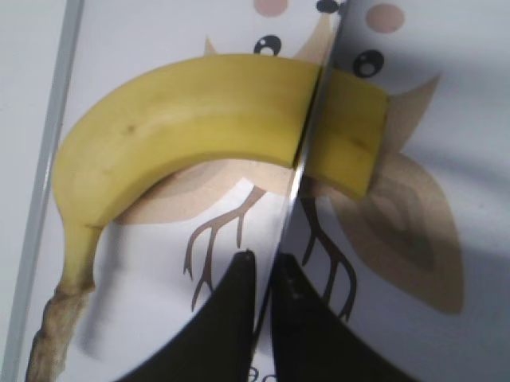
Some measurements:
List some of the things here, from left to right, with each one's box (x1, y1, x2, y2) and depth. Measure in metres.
white cutting board: [18, 0, 510, 382]; 0.142 m
yellow banana: [26, 54, 387, 382]; 0.128 m

